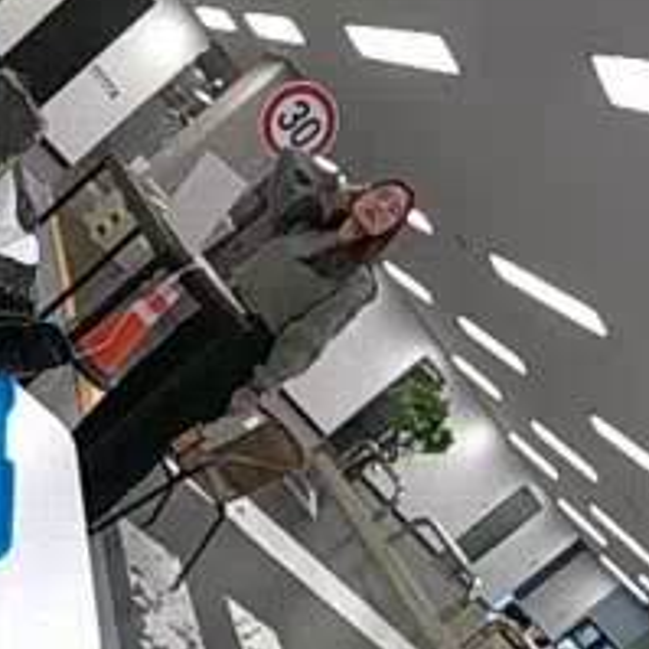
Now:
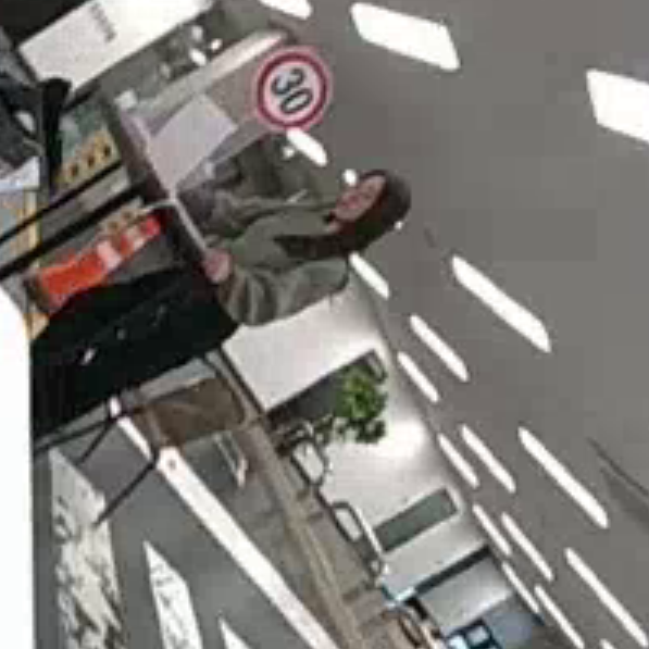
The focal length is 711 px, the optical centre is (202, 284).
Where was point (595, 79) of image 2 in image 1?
[601, 64]
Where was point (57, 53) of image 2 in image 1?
[70, 115]
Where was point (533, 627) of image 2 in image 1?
[645, 619]
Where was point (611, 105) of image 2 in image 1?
[622, 86]
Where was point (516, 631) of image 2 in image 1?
[628, 624]
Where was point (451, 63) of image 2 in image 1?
[451, 68]
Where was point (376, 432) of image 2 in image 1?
[444, 440]
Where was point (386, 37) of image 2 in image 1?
[383, 51]
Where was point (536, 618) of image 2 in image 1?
[646, 608]
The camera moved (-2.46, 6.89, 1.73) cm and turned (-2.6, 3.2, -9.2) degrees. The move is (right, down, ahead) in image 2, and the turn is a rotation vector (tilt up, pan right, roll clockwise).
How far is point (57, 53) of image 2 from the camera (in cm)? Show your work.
In image 1: (70, 115)
Lens distortion: small
Corrected for the turn = (70, 115) rotated by (2.6, -3.2, 9.2) degrees = (59, 56)
Parallax in y = 56 - 53 = 3 px, too small to triangulate
Depth by eye ≈ 683.7 cm
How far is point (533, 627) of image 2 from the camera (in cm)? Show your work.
In image 1: (645, 619)
Lens distortion: small
Corrected for the turn = (645, 619) rotated by (2.6, -3.2, 9.2) degrees = (530, 631)
Parallax in y = 631 - 627 = 4 px, too small to triangulate
Depth by eye ≈ 687.5 cm
